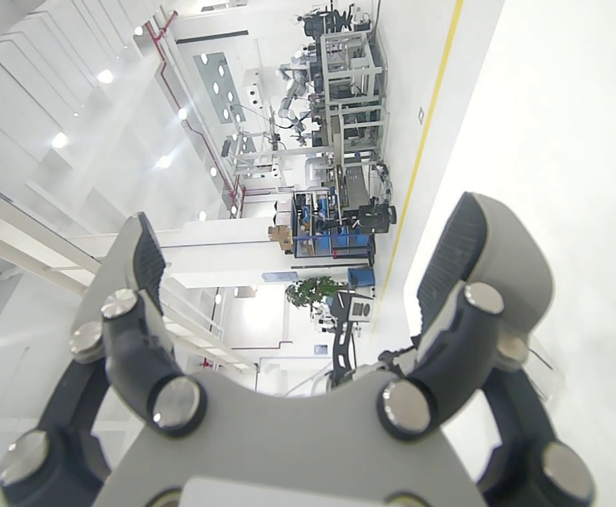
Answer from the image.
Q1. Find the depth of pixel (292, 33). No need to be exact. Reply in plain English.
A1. It's about 5.2 m away.

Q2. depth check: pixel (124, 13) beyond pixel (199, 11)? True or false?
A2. false

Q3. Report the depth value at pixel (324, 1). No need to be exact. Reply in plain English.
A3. Its depth is about 5.0 m.

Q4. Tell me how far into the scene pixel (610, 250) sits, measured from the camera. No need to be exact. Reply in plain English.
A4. That's 0.2 m.

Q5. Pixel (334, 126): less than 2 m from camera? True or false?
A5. false

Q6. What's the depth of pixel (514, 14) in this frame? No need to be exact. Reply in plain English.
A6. It's roughly 0.3 m from the lens.

